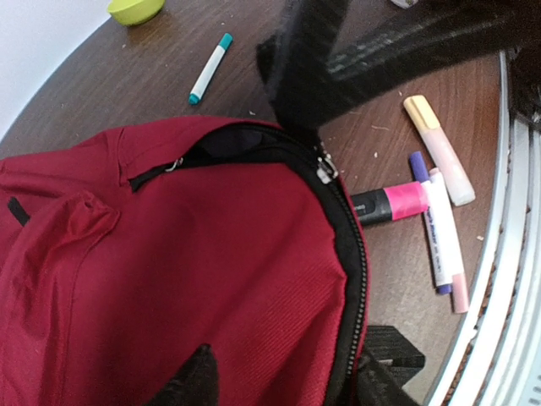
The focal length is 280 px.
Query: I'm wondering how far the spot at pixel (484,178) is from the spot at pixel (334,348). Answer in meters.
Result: about 0.238 meters
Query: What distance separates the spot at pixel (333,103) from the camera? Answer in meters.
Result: about 0.063 meters
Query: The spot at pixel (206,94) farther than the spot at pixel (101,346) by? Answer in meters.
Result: about 0.167 meters
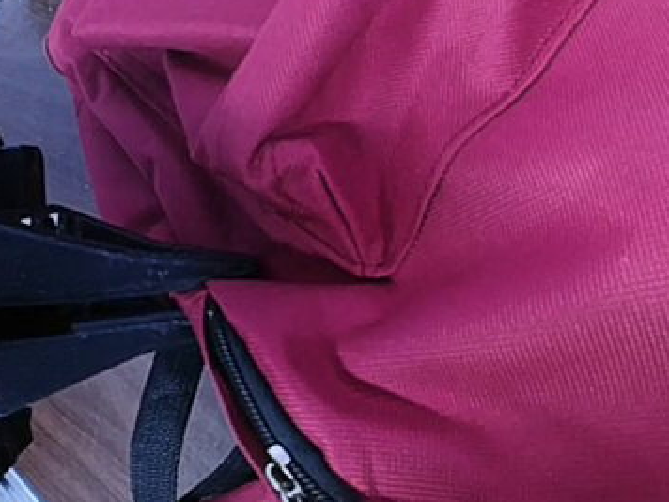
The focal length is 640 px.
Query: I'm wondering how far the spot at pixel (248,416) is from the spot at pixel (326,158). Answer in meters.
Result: about 0.058 meters
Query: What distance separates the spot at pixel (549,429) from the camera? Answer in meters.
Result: about 0.104 meters
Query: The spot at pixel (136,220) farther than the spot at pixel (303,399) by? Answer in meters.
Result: about 0.096 meters
